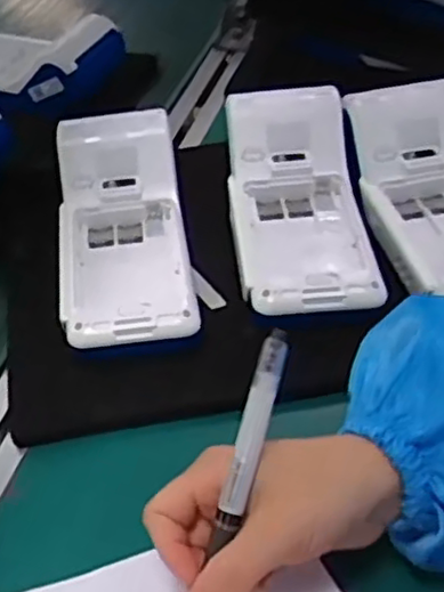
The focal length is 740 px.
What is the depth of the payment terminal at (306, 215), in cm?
47.3
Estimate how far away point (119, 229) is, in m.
0.44
